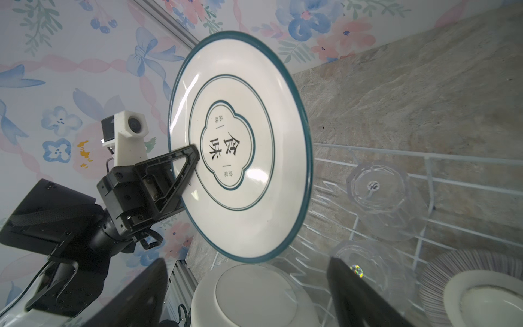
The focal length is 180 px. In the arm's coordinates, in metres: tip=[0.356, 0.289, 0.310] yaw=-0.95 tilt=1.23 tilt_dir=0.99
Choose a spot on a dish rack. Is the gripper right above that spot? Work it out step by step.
Dish rack: pixel (458, 228)
Where the gripper would land: (389, 287)
Error right in the picture ≈ 0.098 m
Error up in the picture ≈ 0.053 m
Picture right, in the arm's axes = (cos(yaw), sin(yaw)) = (cos(-0.95), sin(-0.95)) = (0.582, -0.813)
Picture up, in the arm's axes = (-sin(yaw), cos(yaw)) = (0.813, 0.582)
Move = error right × picture right + error up × picture up = 0.098 × (0.582, -0.813) + 0.053 × (0.813, 0.582) = (0.100, -0.049) m
Target = tip + move = (0.356, 0.289) + (0.100, -0.049) = (0.456, 0.240) m
Length of the move = √(0.100² + (-0.049)²) = 0.111 m
Lined up (within 0.02 m)? 0.111 ≥ 0.02, so no
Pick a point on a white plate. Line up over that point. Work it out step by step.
White plate: pixel (237, 112)
Where the gripper would land: (389, 287)
Error right in the picture ≈ -0.003 m
Error up in the picture ≈ 0.106 m
Picture right, in the arm's axes = (cos(yaw), sin(yaw)) = (cos(-0.95), sin(-0.95)) = (0.582, -0.813)
Picture up, in the arm's axes = (-sin(yaw), cos(yaw)) = (0.813, 0.582)
Move = error right × picture right + error up × picture up = -0.003 × (0.582, -0.813) + 0.106 × (0.813, 0.582) = (0.084, 0.064) m
Target = tip + move = (0.356, 0.289) + (0.084, 0.064) = (0.440, 0.353) m
Length of the move = √(0.084² + 0.064²) = 0.106 m
Already lined up (within 0.02 m)? 0.106 ≥ 0.02, so no
